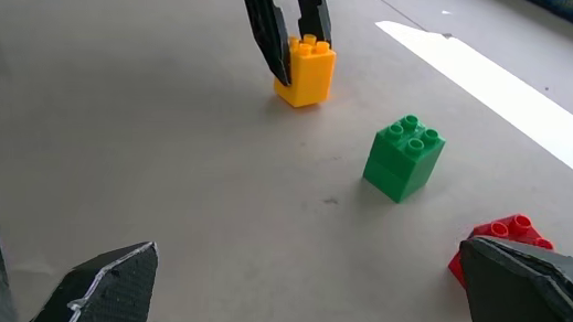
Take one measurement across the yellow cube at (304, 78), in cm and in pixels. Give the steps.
Actual span ≈ 4.8 cm
Edge pixels: (294, 107), (319, 41)
Apparent span = sqrt((319 - 294)^2 + (107 - 41)^2) = 71 px
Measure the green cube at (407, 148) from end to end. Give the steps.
Actual span ≈ 4.7 cm
Edge pixels: (380, 189), (424, 124)
Apparent span = sqrt((424 - 380)^2 + (189 - 124)^2) = 78 px
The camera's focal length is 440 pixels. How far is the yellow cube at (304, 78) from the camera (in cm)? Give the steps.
Distance = focal length * actual span / apparent span = 440 * 4.8 / 71 = 29.7 cm
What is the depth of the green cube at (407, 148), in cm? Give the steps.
Distance = focal length * actual span / apparent span = 440 * 4.7 / 78 = 26.5 cm
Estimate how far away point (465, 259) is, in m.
0.097
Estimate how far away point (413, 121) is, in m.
0.259
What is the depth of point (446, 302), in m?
0.222
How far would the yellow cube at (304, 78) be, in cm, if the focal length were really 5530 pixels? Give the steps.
Distance = focal length * actual span / apparent span = 5530 * 4.8 / 71 = 373.9 cm
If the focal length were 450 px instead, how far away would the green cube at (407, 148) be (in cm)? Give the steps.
Distance = focal length * actual span / apparent span = 450 * 4.7 / 78 = 27.1 cm
